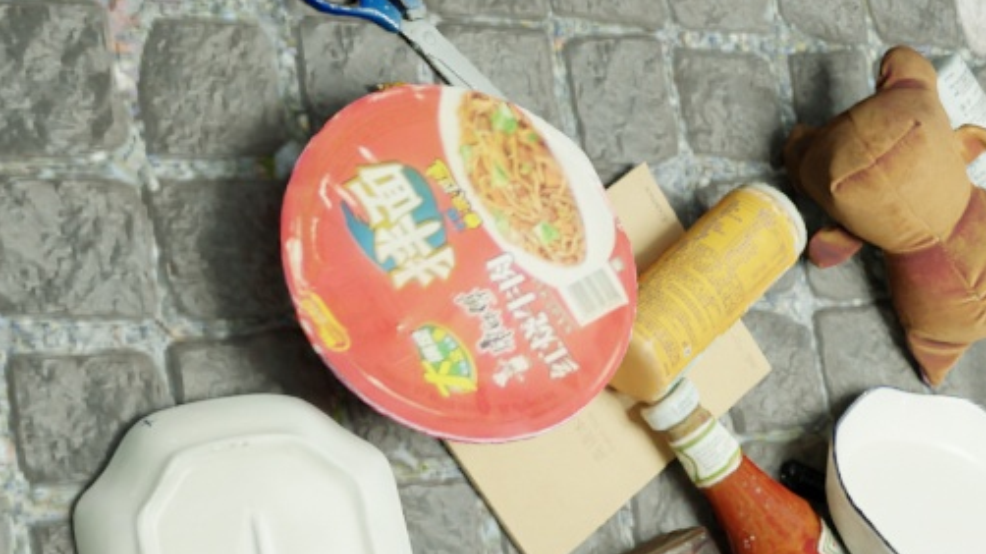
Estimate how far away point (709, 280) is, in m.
1.01
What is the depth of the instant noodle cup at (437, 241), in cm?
94.4
